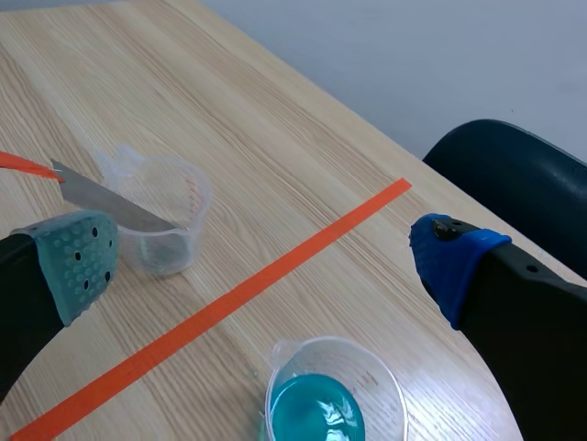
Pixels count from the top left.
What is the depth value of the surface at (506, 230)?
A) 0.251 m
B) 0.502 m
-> B)
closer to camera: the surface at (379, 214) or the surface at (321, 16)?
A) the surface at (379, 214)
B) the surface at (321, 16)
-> A)
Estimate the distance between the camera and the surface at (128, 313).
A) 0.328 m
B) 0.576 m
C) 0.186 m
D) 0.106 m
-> A)
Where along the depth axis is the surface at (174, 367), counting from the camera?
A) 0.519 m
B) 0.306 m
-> B)
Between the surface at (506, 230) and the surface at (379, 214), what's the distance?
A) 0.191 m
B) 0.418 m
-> A)
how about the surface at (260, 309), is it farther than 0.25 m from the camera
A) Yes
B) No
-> A)
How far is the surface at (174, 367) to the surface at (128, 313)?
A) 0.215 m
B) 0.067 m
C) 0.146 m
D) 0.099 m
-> B)
